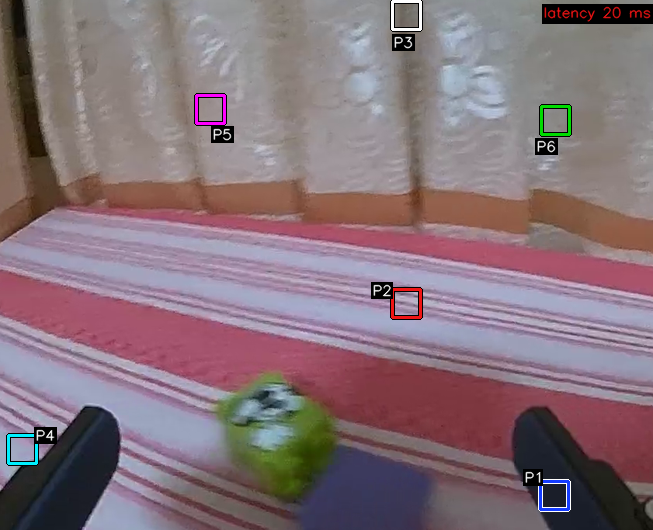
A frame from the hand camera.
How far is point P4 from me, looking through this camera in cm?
Approximately 18.8 centimeters.
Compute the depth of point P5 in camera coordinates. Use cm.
Roughly 38.1 centimeters from the viewpoint.
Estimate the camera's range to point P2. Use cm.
The camera is 30.0 centimeters from point P2.
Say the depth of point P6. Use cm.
It's about 33.3 centimeters away.
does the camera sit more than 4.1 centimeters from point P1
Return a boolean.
True
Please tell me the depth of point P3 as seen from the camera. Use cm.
It's 29.5 centimeters away.
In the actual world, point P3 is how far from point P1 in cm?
About 30.7 centimeters apart.
